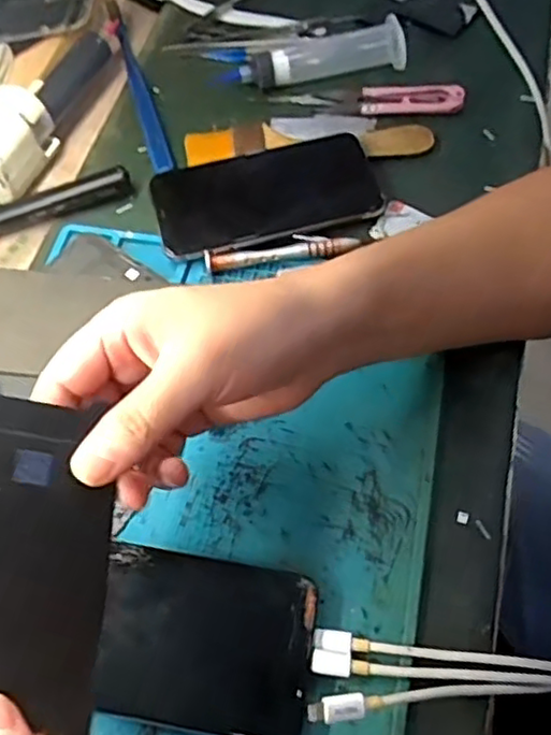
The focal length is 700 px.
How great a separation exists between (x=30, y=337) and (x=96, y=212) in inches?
4.21

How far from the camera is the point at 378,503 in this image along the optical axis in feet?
1.143

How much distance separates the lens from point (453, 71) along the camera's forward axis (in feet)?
1.605

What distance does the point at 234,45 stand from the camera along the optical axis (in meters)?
0.526

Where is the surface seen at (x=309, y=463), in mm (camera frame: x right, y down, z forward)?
(18, 50, 361)

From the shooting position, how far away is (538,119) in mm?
462

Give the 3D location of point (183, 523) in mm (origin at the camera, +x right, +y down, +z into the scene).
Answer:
(-47, 79, 349)

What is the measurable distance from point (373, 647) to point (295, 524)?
0.068 meters

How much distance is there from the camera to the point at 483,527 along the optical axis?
34.0cm

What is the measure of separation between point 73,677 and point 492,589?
0.193m

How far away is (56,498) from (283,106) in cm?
34.4

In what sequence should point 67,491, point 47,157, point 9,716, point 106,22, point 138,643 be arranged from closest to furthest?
1. point 9,716
2. point 67,491
3. point 138,643
4. point 47,157
5. point 106,22

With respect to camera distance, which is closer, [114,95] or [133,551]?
[133,551]

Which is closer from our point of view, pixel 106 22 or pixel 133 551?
pixel 133 551

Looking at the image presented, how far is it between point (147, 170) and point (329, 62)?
0.510 feet

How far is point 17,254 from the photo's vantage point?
44.9 centimetres

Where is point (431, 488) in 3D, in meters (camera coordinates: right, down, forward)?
(0.078, 0.061, 0.350)

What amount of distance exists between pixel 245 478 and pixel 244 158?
217 mm

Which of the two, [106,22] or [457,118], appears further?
[106,22]

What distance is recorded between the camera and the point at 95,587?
0.846 ft

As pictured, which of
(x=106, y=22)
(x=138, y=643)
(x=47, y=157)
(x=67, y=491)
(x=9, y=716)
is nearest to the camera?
(x=9, y=716)

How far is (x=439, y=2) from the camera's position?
54.1 centimetres

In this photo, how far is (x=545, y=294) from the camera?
0.348m
